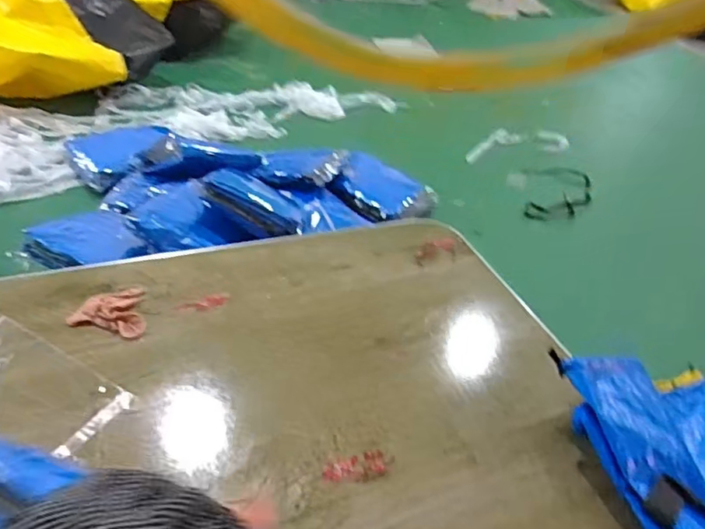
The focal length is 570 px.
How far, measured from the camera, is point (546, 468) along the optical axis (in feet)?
2.015

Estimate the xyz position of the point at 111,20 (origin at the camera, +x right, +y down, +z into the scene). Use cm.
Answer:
(-90.9, -92.0, 216.3)

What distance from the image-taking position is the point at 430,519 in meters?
0.548

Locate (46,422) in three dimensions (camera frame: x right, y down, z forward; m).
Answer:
(-0.300, 0.155, 0.562)

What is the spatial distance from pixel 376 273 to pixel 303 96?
175.2 centimetres

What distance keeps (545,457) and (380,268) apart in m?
0.334

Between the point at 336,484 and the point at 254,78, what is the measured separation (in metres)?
2.500

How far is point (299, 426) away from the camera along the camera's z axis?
60.5 cm

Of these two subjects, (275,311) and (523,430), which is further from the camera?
(275,311)

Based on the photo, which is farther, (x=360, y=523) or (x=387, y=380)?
(x=387, y=380)

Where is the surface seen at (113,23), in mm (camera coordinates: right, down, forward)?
(-894, -902, 2148)

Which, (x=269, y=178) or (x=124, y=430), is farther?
(x=269, y=178)

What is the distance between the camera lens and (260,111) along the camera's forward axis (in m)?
2.273

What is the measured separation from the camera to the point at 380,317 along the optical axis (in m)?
0.758

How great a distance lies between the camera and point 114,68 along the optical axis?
1.949 meters

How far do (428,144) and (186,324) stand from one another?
1811 millimetres

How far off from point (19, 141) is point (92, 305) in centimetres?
136.6

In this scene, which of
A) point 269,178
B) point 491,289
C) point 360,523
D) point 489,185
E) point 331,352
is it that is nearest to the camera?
point 360,523

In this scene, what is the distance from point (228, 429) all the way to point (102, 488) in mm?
332

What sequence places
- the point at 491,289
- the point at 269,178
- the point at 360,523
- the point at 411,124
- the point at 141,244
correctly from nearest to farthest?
1. the point at 360,523
2. the point at 491,289
3. the point at 141,244
4. the point at 269,178
5. the point at 411,124

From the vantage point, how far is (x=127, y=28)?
2142mm

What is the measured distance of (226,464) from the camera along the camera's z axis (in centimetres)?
55.9

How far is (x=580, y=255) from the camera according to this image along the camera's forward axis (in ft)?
6.492
